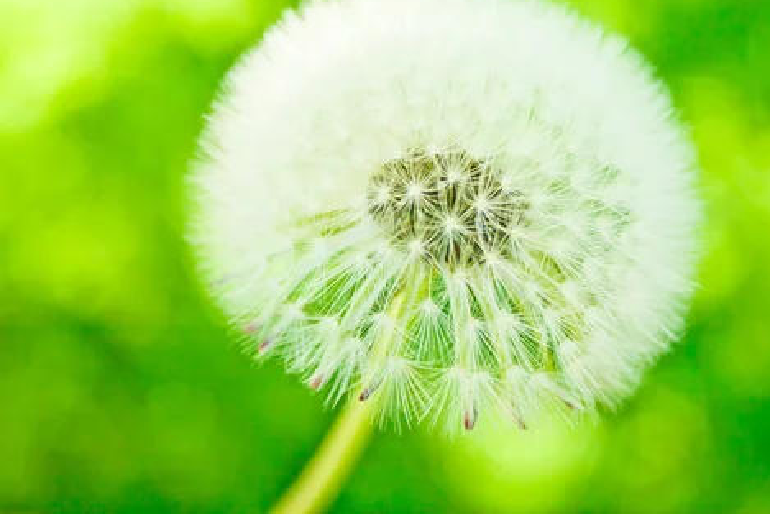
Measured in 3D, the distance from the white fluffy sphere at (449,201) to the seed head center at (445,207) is 0.1 cm.
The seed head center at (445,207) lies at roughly 13.6 cm from the camera.
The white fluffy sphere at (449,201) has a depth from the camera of 13.7 cm.
